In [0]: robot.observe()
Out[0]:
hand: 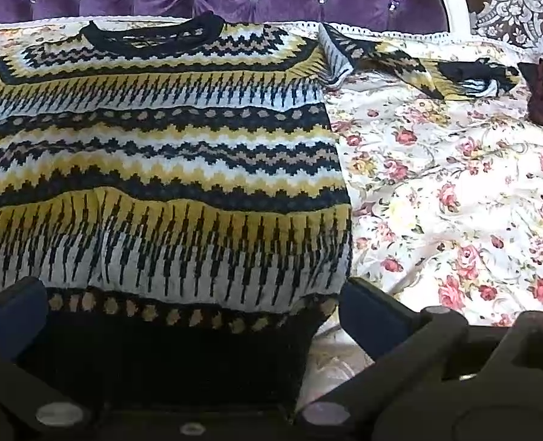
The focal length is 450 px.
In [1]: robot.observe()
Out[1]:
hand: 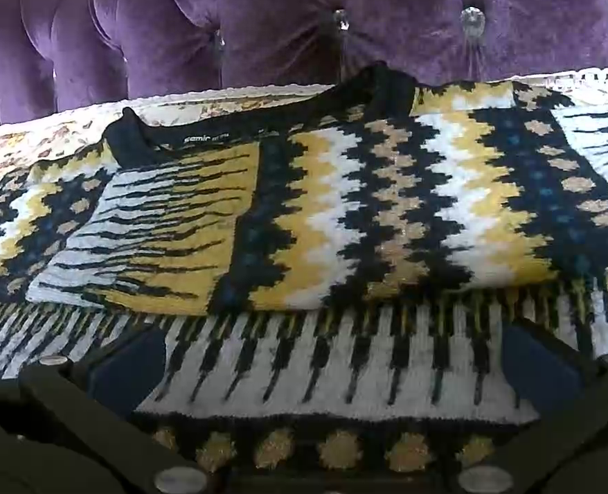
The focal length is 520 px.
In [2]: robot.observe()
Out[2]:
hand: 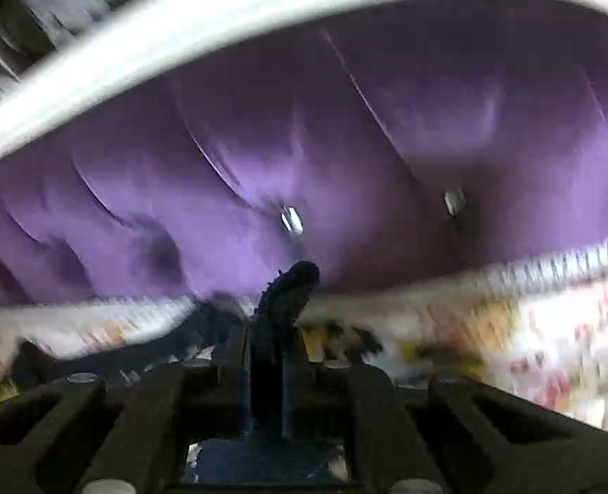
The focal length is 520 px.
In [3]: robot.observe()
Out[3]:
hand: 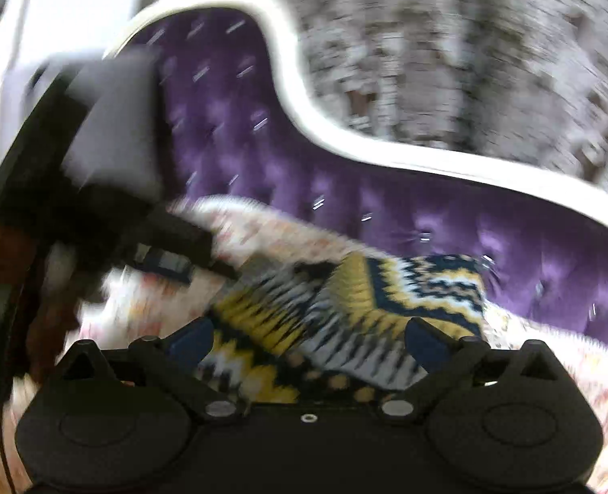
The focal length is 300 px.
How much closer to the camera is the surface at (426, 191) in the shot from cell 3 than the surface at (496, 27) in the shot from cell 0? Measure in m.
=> 0.192 m
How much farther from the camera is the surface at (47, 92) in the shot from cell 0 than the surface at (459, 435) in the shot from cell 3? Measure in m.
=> 0.395 m
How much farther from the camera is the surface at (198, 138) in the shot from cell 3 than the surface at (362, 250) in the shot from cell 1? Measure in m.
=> 0.385 m
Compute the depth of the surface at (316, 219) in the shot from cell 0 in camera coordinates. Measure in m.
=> 0.323 m
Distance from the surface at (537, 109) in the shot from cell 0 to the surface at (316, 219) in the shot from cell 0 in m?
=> 0.340 m
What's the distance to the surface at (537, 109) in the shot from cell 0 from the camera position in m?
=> 0.458 m
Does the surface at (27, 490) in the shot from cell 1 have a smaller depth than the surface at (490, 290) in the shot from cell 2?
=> Yes
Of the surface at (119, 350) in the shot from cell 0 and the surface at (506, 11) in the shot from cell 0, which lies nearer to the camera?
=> The surface at (119, 350) in the shot from cell 0
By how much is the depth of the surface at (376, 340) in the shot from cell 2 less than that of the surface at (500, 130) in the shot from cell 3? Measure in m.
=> 0.059 m
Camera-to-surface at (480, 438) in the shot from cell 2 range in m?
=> 0.069 m
